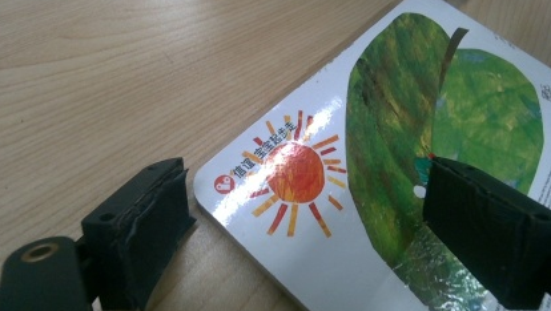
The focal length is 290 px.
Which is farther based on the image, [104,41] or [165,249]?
[104,41]

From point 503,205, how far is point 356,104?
72 mm

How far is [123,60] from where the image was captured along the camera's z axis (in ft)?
0.42

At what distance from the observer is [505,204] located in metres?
0.06

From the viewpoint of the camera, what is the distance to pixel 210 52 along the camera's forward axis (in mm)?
139

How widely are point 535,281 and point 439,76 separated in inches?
4.18

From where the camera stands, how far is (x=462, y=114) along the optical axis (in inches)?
5.23

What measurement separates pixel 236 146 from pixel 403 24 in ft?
0.38

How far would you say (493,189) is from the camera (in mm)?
69

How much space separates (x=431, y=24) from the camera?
0.16 metres

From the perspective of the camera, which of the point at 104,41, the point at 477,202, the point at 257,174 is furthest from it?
the point at 104,41

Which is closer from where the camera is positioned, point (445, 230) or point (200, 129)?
point (445, 230)

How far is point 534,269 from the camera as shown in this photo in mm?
60

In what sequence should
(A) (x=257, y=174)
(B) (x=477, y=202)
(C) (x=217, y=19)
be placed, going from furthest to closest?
1. (C) (x=217, y=19)
2. (A) (x=257, y=174)
3. (B) (x=477, y=202)

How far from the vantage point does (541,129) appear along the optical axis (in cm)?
13.4

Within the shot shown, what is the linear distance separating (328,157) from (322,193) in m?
0.01

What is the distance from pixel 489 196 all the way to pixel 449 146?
6.1 cm

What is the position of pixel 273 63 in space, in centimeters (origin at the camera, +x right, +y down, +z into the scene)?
(-0.1, -4.6, 14.3)

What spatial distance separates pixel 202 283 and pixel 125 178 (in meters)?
0.05

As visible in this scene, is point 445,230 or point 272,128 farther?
point 272,128

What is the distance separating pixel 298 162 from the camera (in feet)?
0.36

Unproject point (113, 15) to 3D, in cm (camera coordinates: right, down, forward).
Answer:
(-7.8, -6.8, 13.8)

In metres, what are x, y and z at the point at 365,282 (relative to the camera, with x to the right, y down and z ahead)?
(0.030, 0.042, 0.095)
